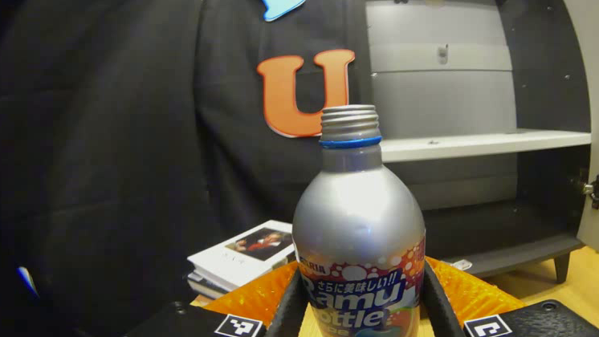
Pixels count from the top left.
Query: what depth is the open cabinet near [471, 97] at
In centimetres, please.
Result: 44.2
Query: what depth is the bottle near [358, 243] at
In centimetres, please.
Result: 9.1
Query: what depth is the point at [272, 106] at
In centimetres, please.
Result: 76.1
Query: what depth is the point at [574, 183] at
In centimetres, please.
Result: 22.7
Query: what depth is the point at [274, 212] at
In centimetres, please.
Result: 81.4
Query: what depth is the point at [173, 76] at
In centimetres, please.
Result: 73.6
